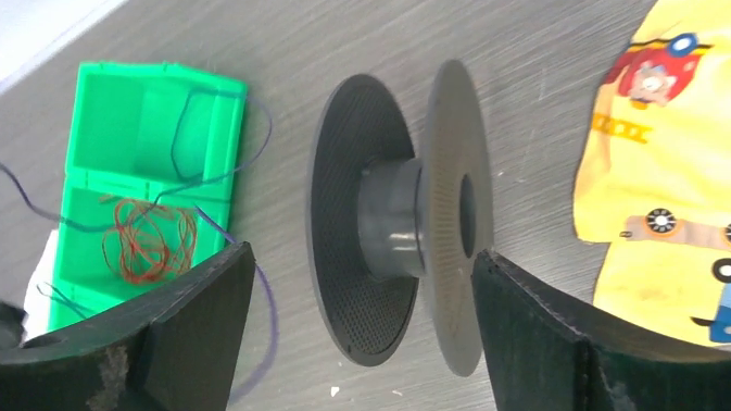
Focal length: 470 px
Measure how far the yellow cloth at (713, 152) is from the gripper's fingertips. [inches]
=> Approx. 11.3 in.
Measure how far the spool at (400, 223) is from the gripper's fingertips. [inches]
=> Approx. 5.4 in.
